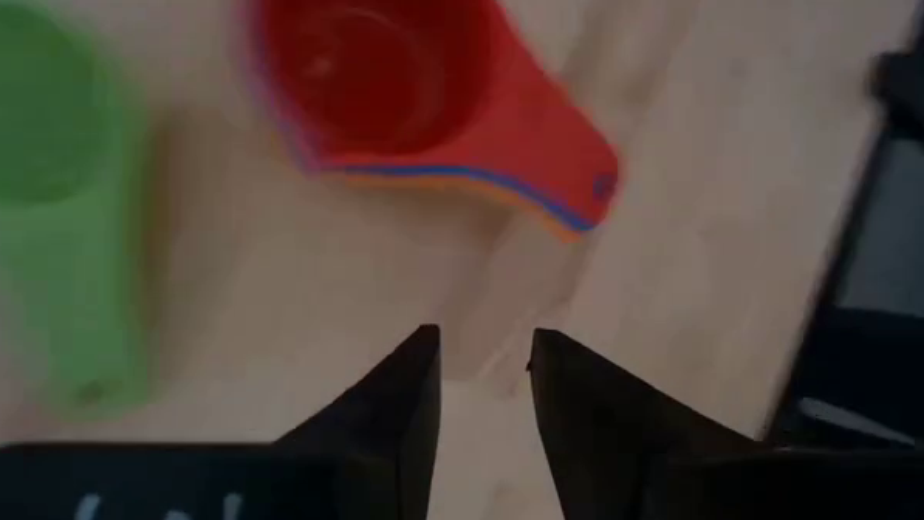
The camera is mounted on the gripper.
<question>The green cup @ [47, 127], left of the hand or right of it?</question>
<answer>left</answer>
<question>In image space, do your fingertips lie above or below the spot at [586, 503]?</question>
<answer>above</answer>
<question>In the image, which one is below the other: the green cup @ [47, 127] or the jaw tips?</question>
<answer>the jaw tips</answer>
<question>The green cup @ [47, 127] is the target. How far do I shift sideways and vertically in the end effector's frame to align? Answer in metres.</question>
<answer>left 0.135 metres, then up 0.043 metres</answer>
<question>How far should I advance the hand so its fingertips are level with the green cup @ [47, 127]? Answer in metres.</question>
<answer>0.062 metres</answer>
